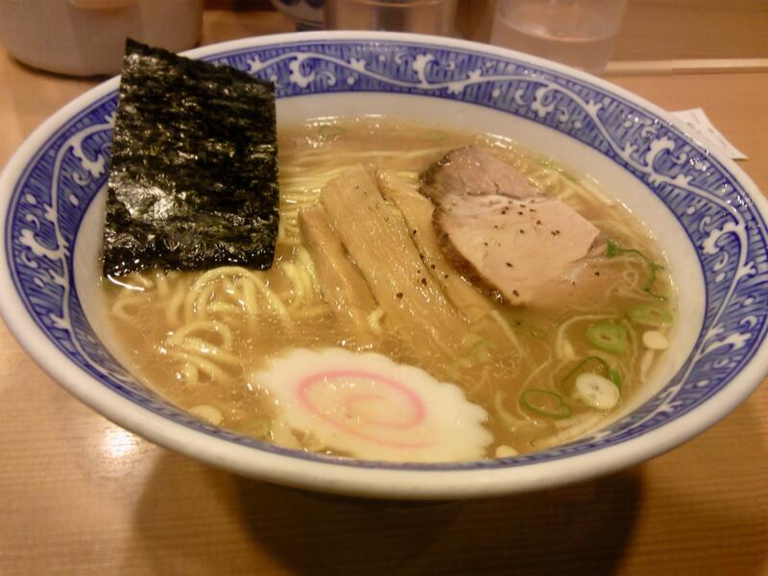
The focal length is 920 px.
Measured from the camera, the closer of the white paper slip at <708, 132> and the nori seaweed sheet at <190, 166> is the nori seaweed sheet.
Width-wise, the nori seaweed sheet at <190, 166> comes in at 46 mm.
